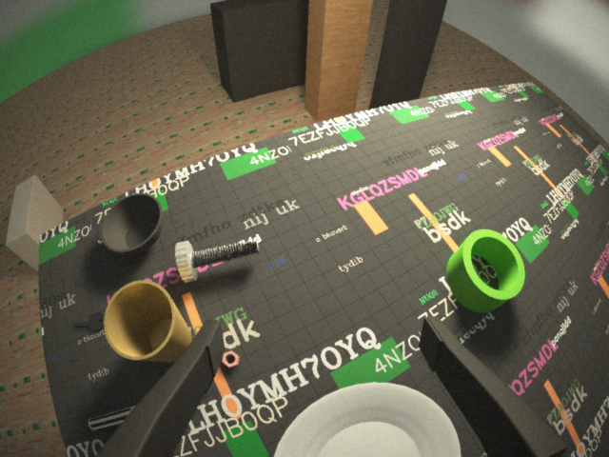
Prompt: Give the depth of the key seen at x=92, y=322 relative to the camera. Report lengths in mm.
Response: 299 mm

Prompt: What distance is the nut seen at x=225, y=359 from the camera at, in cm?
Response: 29.1 cm

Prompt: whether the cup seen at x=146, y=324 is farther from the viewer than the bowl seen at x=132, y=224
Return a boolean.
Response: false

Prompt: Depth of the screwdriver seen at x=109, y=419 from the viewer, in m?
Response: 0.228 m

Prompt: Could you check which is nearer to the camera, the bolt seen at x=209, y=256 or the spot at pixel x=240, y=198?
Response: the bolt seen at x=209, y=256

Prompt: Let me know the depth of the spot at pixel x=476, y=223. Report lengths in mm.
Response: 408 mm

